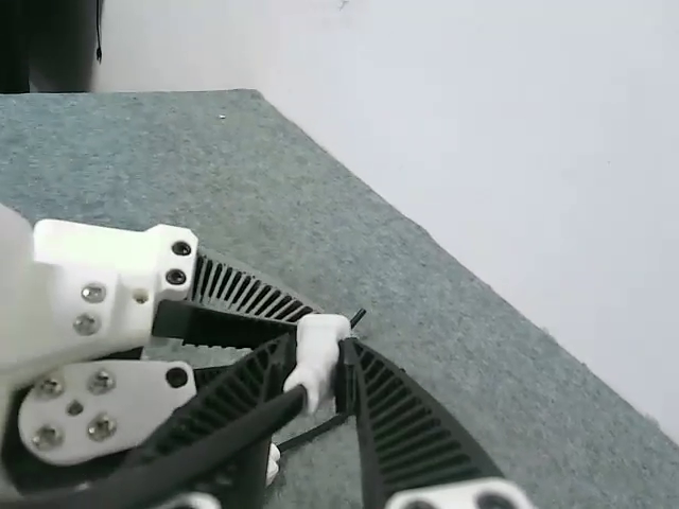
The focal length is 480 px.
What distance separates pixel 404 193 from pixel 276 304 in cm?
46.3

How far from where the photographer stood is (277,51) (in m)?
0.702

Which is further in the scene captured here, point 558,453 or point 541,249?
point 541,249

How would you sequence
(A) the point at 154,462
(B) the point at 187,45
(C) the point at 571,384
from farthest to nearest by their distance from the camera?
(B) the point at 187,45 → (C) the point at 571,384 → (A) the point at 154,462

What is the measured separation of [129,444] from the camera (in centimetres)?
11.1

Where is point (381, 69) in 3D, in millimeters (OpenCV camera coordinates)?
(38, -225, 581)

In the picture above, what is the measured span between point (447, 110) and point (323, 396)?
477mm

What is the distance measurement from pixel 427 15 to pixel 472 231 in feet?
0.793

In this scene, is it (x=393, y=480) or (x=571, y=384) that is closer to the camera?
(x=393, y=480)

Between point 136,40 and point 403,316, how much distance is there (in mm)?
878

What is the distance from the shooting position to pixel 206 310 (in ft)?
0.482

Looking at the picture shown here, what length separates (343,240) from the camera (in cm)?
52.9

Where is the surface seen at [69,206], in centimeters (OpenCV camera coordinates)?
(-25.5, -4.4, 43.7)

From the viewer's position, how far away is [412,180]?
0.591 meters

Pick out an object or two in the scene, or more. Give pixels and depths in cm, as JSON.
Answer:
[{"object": "white plug", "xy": [316, 341], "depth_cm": 12.3}]

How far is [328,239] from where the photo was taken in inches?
20.57

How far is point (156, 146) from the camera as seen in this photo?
55.4 cm

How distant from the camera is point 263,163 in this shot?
60.1cm
